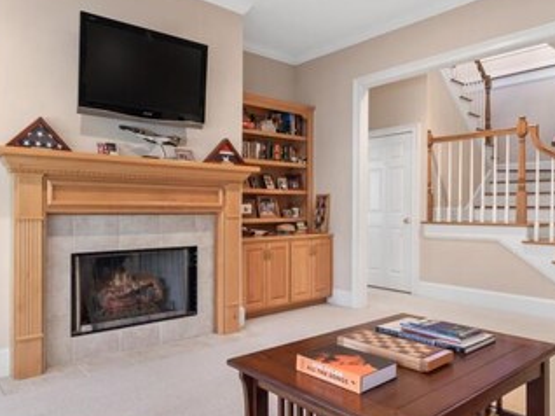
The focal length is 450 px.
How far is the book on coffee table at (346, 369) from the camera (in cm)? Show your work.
Edge pixels: (297, 354), (393, 380)
Actual size ≈ 35.0 cm
Apparent size = √((393 - 297)² + (380 - 354)²) = 99 px
Distance from the camera = focal length · actual size / apparent size = 450 · 35.0 / 99 = 159.1 cm
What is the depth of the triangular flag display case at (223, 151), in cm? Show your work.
Edge pixels: (203, 159), (243, 162)
Actual size ≈ 34.3 cm
Apparent size = √((243 - 203)² + (162 - 159)²) = 40 px
Distance from the camera = focal length · actual size / apparent size = 450 · 34.3 / 40 = 385.9 cm
